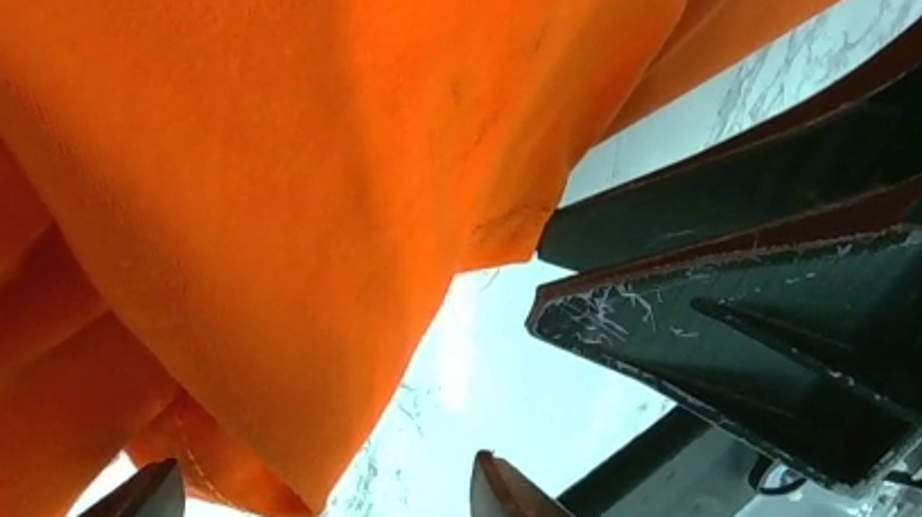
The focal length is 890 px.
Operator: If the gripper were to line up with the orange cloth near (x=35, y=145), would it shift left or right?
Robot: left
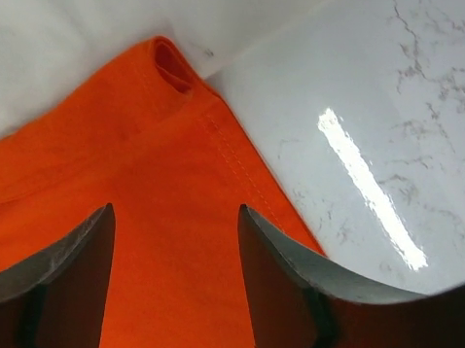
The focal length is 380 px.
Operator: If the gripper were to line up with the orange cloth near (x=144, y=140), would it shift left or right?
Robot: left
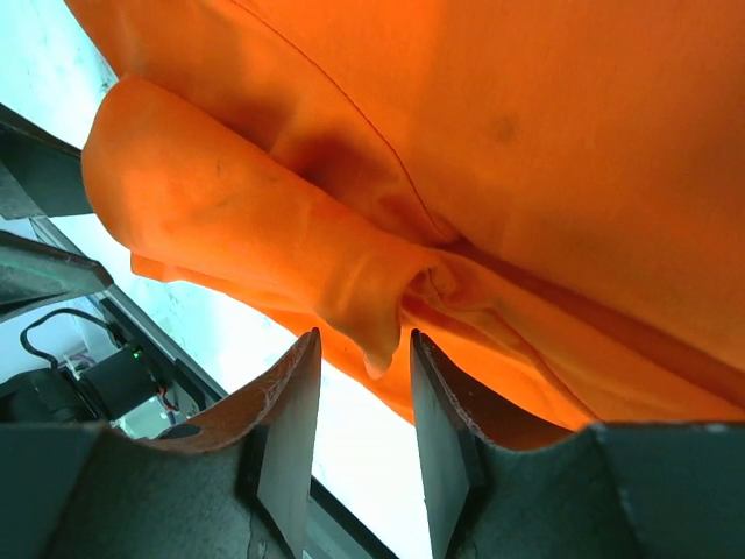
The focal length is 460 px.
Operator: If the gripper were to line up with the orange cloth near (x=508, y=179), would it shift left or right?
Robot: right
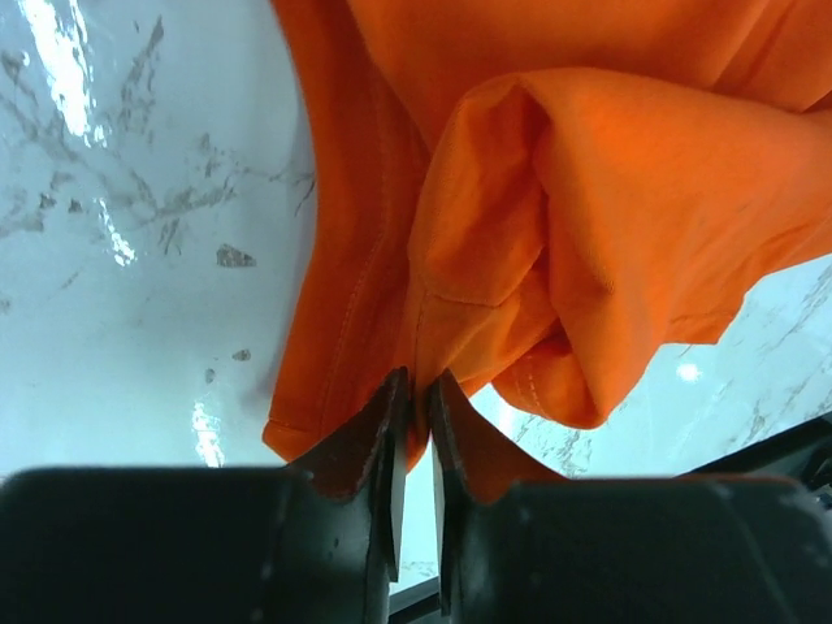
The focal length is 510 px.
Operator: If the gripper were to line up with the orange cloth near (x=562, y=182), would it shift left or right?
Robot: right
